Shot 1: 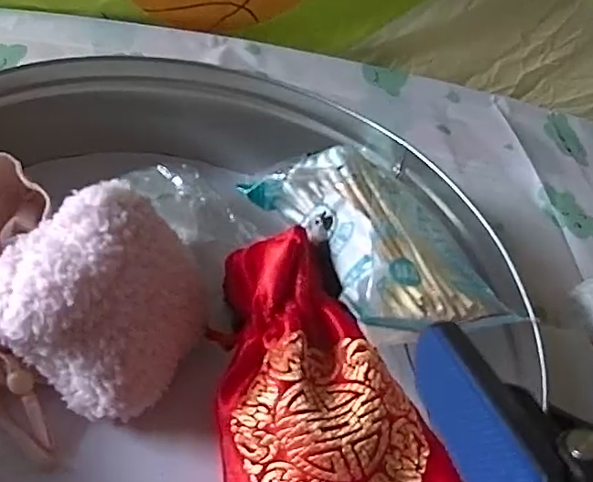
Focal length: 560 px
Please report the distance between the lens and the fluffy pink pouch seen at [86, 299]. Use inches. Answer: About 6.3 in.
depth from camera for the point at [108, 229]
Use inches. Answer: Around 6.7 in.
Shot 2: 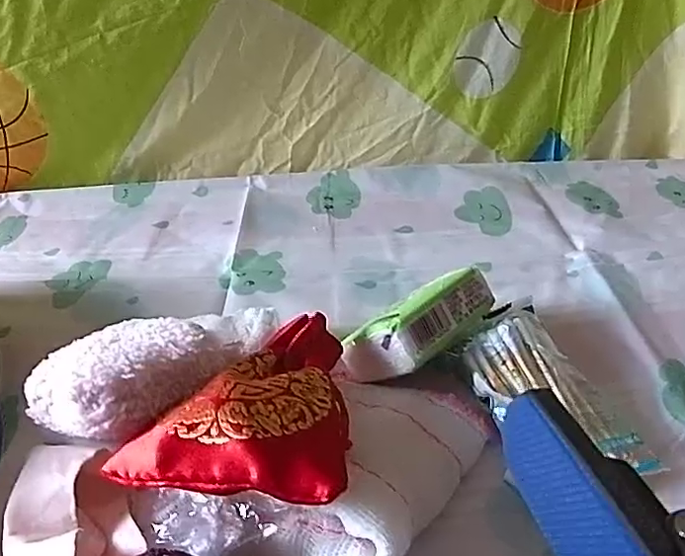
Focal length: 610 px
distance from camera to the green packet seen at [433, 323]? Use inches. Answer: Maybe 11.0 in.
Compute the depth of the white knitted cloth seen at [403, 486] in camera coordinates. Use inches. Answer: Depth: 8.6 in.
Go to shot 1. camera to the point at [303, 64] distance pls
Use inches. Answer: Maybe 16.9 in.
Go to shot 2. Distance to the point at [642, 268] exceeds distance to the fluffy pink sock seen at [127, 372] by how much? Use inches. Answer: The gap is 6.9 in.
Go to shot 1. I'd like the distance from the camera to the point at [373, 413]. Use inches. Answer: It's roughly 6.7 in from the lens.
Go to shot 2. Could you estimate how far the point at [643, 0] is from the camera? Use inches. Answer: I'd estimate 17.7 in.
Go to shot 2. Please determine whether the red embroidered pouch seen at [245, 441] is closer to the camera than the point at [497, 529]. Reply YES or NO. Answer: YES
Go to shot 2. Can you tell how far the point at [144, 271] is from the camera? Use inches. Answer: It's about 16.0 in away.
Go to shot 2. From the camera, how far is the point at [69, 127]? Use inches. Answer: Roughly 19.1 in.
